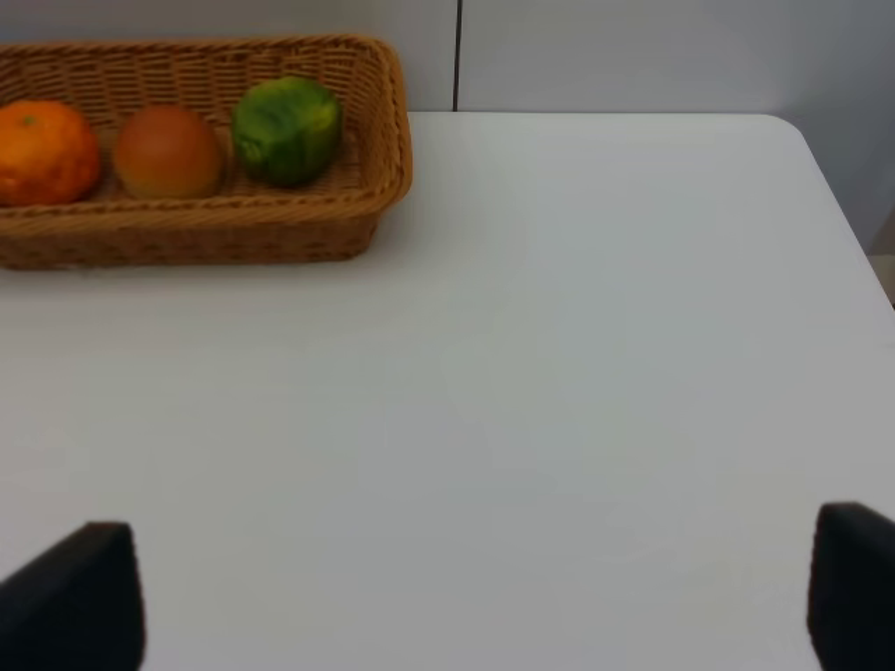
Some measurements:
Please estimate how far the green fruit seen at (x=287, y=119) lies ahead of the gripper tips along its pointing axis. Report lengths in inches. 16.9 inches
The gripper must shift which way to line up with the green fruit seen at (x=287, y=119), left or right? Left
